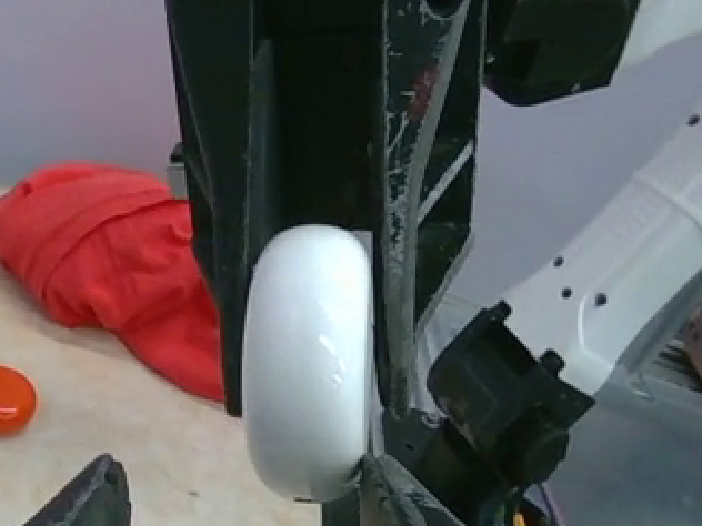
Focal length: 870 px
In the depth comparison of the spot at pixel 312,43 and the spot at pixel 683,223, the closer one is the spot at pixel 312,43.
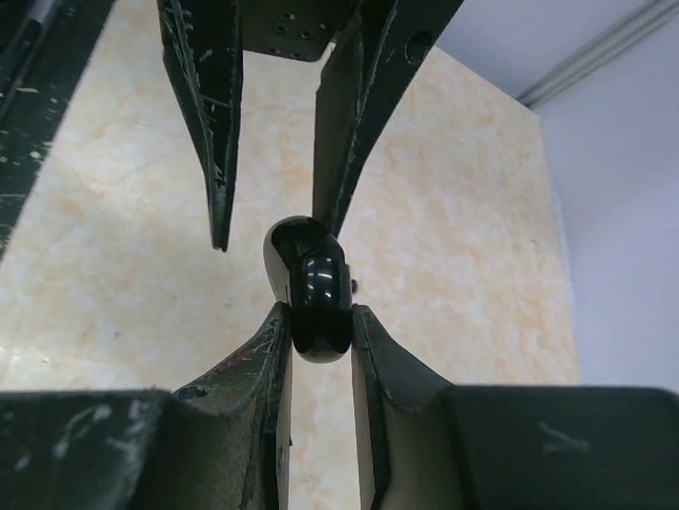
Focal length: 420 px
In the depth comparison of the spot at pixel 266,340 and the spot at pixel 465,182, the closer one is the spot at pixel 266,340.
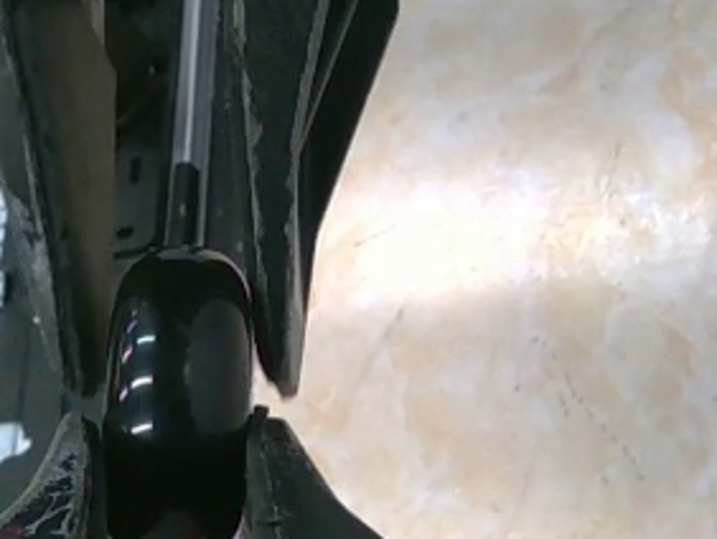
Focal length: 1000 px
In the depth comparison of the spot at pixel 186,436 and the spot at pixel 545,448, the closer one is the spot at pixel 186,436.
